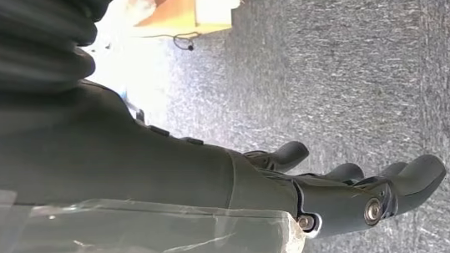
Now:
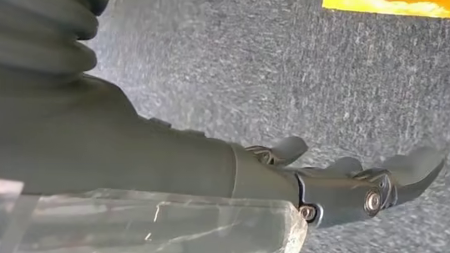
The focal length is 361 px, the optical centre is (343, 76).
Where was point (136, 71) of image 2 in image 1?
[258, 112]
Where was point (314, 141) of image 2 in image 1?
out of view
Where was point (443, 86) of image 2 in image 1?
out of view
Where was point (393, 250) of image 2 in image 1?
out of view
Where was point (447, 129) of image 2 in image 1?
out of view
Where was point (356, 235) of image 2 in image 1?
out of view
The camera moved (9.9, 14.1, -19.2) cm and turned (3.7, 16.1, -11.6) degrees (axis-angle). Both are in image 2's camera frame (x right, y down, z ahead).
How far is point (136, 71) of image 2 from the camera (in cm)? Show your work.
Same point in image 1: (258, 112)
Lens distortion: small
Corrected for the turn = (258, 112) rotated by (-3.7, -16.1, 11.6) degrees = (130, 110)
Disparity in y = 110 - 71 = 39 px
Pixels from centre = 110 - 76 = 34 px
Depth = (focal length * move down - pixels from centre * move ahead) / disparity = (361 * 14.1 - 34 * (-19.2)) / 39 = (5090.1 - (-652.8)) / 39 = 5742.9 / 39 = 147.3 cm
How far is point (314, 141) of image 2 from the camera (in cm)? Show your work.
Same point in image 1: out of view, so can't triangulate
Estimated depth: about 91.7 cm
